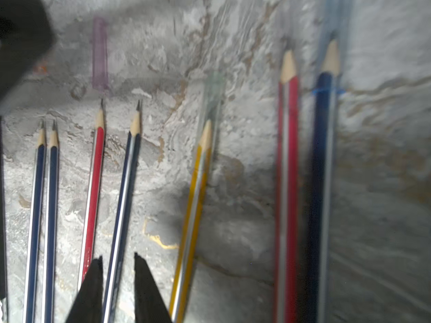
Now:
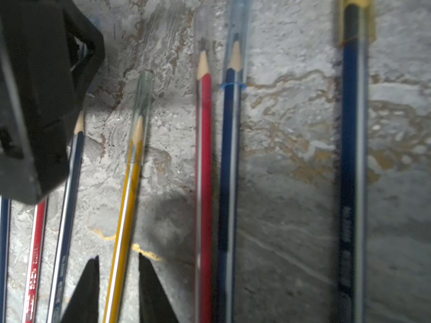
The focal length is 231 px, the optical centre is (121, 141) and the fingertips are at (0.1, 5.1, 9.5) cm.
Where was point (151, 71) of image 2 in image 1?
[220, 71]
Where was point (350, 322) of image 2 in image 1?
out of view
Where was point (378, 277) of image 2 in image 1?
out of view
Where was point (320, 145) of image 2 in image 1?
out of view
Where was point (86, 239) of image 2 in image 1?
[142, 245]
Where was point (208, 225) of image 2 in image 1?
[292, 243]
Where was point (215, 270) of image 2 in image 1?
[299, 293]
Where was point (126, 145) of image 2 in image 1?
[190, 150]
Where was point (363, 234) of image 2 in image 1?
out of view
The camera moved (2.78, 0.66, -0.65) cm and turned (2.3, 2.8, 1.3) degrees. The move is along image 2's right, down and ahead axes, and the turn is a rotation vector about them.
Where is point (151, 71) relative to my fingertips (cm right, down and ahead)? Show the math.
Match in image 1: (220, 71)
Lens distortion: small
Corrected for the turn = (220, 71) rotated by (-2.3, -2.8, -1.3) degrees = (204, 80)
Shift in x = 204 - 151 = 53 px
Pixels from centre = 204 - 121 = 83 px
Depth = (focal length * move right - pixels from centre * move ahead) / shift = (231 * 2.78 - 83 * (-0.65)) / 53 = (642.18 - (-53.95)) / 53 = 696.13 / 53 = 13.1 cm
Right of the camera ≈ 1.7 cm
Down from the camera ≈ -3.7 cm
Offset = (right, down, depth) - fingertips = (1.7, -3.7, 13.1) - (0.1, 5.1, 9.5) = (1.6, -8.8, 3.6) cm
Between the fingers? no
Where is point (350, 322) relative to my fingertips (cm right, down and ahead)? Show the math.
Match in image 1: out of view, so can't triangulate
Estimated depth ≈ 7.8 cm
Right of the camera ≈ 7.7 cm
Down from the camera ≈ 5.7 cm
Offset = (right, down, depth) - fingertips = (7.7, 5.7, 7.8) - (0.1, 5.1, 9.5) = (7.6, 0.6, -1.7) cm
Between the fingers? no
